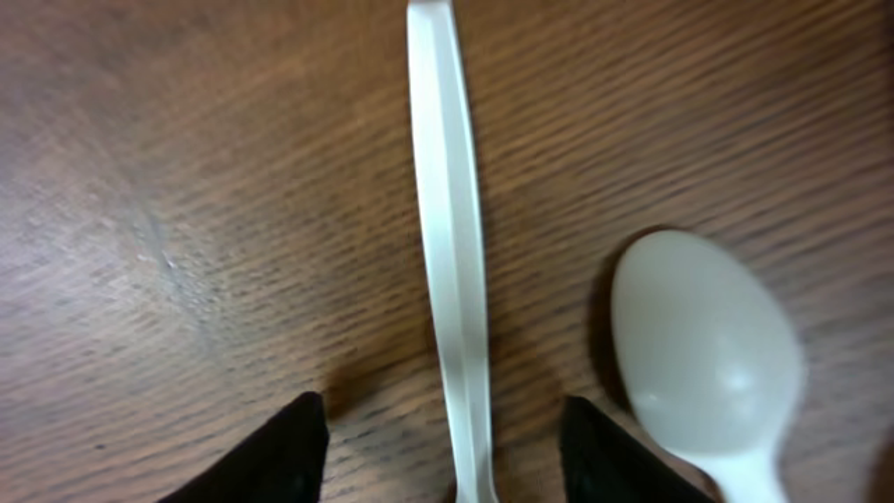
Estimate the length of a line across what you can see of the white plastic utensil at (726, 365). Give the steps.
Actual size ≈ 3.7 cm
Edges: (626, 384), (800, 352)
Apparent size = √((800 − 626)² + (384 − 352)²) = 177 px
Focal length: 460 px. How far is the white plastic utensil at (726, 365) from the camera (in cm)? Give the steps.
Depth = focal length × actual size ÷ apparent size = 460 × 3.7 ÷ 177 = 9.6 cm
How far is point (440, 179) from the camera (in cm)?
8.9
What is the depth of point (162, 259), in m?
0.094
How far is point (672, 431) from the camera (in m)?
0.096
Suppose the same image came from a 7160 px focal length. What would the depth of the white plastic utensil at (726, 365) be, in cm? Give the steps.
Depth = focal length × actual size ÷ apparent size = 7160 × 3.7 ÷ 177 = 149.7 cm
